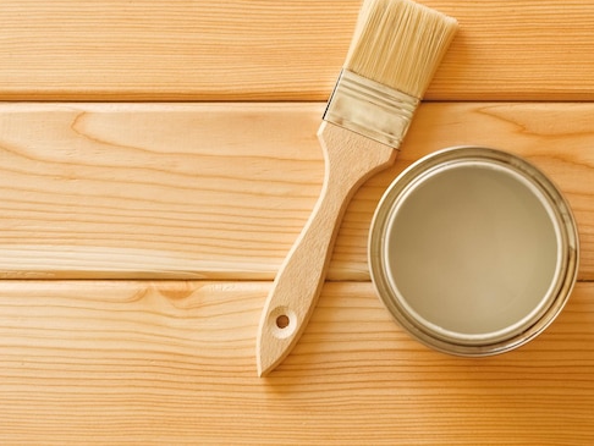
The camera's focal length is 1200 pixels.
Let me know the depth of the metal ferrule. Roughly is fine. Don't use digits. six hundred fifty-two millimetres
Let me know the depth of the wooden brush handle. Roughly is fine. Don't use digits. six hundred fifty millimetres
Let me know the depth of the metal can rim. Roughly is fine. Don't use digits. six hundred sixteen millimetres
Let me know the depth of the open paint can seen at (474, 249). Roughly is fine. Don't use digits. six hundred thirty-seven millimetres
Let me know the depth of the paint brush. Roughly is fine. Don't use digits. six hundred fifty-one millimetres
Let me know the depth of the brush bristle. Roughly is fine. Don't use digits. six hundred fifty-two millimetres
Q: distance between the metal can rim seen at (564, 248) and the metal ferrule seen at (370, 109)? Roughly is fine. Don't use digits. one hundred twenty-eight millimetres
